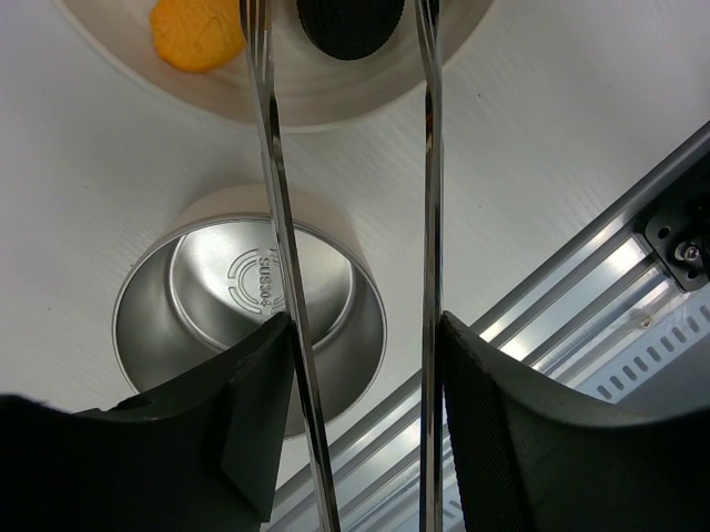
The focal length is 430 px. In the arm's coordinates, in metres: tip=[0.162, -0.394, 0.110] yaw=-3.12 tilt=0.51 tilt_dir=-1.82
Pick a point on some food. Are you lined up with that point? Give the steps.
Food: pixel (198, 36)
Where the gripper would land: (339, 235)
Offset right in the image ≈ -0.057 m
Offset up in the image ≈ 0.097 m
Image right, in the arm's axes = (cos(yaw), sin(yaw)) = (cos(-3.12), sin(-3.12)) = (-1.000, -0.022)
Image up, in the arm's axes = (-sin(yaw), cos(yaw)) = (0.022, -1.000)
Move = offset right × image right + offset up × image up = -0.057 × (-1.000, -0.022) + 0.097 × (0.022, -1.000) = (0.059, -0.096) m
New position = tip + move = (0.162, -0.394) + (0.059, -0.096) = (0.221, -0.490) m
Distance to move = √(0.059² + (-0.096)²) = 0.113 m
Lined up (within 0.02 m)? 0.113 ≥ 0.02, so no
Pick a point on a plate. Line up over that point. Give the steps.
Plate: pixel (324, 91)
Where the gripper would land: (339, 235)
Offset right in the image ≈ -0.005 m
Offset up in the image ≈ 0.075 m
Image right, in the arm's axes = (cos(yaw), sin(yaw)) = (cos(-3.12), sin(-3.12)) = (-1.000, -0.022)
Image up, in the arm's axes = (-sin(yaw), cos(yaw)) = (0.022, -1.000)
Move = offset right × image right + offset up × image up = -0.005 × (-1.000, -0.022) + 0.075 × (0.022, -1.000) = (0.007, -0.075) m
New position = tip + move = (0.162, -0.394) + (0.007, -0.075) = (0.169, -0.469) m
Distance to move = √(0.007² + (-0.075)²) = 0.075 m
Lined up before the move (within 0.02 m)? 0.075 ≥ 0.02, so no
